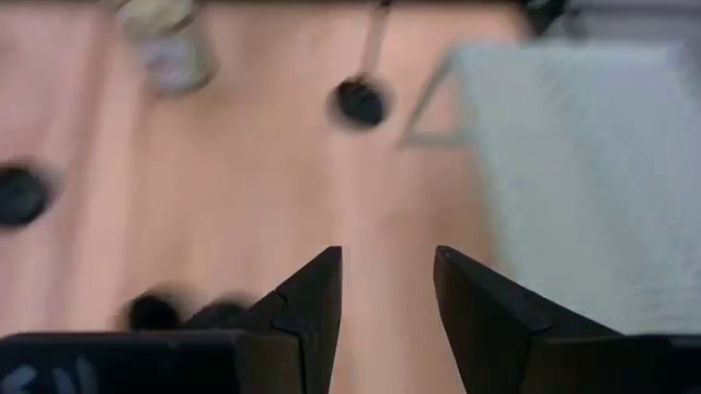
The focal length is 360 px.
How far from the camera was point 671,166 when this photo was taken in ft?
0.83

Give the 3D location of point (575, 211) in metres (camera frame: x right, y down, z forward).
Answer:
(0.142, 0.007, 0.226)

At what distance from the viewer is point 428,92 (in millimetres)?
324

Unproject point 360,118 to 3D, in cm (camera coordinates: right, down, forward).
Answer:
(0.8, -9.0, 39.2)

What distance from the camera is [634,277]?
214 millimetres

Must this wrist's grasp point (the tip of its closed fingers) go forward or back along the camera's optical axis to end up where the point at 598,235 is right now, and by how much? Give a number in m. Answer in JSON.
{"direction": "forward", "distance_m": 0.113}

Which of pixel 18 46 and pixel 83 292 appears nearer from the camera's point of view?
pixel 83 292

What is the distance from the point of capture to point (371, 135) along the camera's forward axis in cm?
39.0

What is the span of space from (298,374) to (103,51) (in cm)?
46.3

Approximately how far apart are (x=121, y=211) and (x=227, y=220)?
0.10 meters

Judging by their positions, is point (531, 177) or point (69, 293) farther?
point (69, 293)

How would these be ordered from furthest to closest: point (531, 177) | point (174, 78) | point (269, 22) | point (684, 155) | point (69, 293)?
point (269, 22) > point (174, 78) > point (69, 293) > point (684, 155) > point (531, 177)

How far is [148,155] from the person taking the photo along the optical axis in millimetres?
346

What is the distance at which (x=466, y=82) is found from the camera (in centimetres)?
25.7

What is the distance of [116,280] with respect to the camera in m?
0.30

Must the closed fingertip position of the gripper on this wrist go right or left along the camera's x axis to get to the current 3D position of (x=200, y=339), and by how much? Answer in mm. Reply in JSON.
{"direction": "left", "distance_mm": 26}

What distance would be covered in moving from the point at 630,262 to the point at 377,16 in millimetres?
395

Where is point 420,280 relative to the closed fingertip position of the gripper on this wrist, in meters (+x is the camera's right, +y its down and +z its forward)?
(0.052, 0.057, 0.226)

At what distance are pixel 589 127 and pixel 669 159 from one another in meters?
0.06

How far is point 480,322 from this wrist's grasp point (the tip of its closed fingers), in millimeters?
38

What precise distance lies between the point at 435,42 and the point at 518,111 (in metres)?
0.25

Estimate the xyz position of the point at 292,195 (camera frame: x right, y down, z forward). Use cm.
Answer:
(-6.0, -0.5, 35.1)

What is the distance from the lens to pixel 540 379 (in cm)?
5.6

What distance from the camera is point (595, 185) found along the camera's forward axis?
0.777 ft

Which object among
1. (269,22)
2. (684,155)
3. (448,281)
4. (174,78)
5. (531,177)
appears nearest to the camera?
(448,281)

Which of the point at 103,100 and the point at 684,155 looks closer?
the point at 684,155

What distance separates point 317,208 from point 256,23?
251 mm
